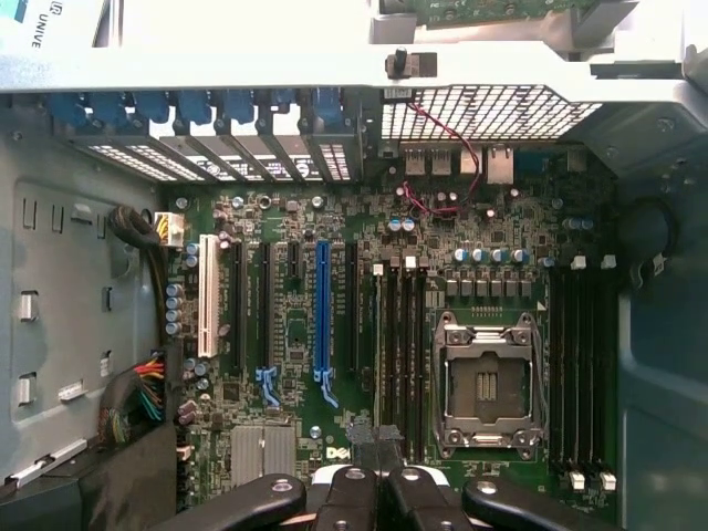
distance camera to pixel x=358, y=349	0.315 m
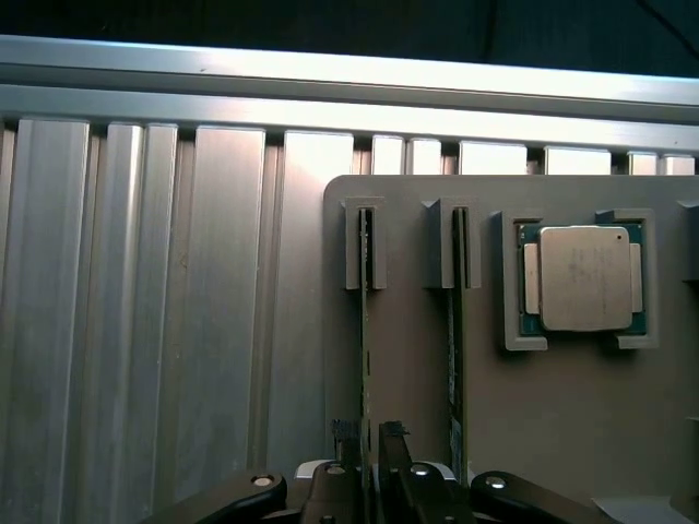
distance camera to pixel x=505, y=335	0.174 m
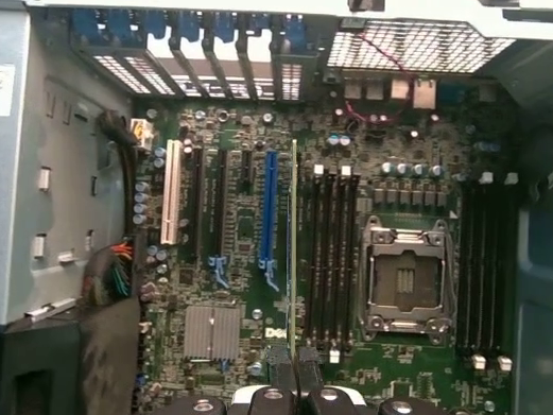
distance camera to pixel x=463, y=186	0.348 m
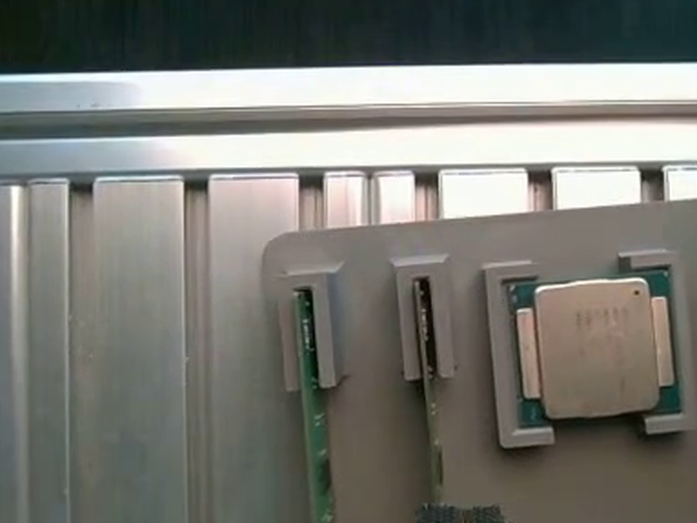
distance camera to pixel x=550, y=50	1.097 m
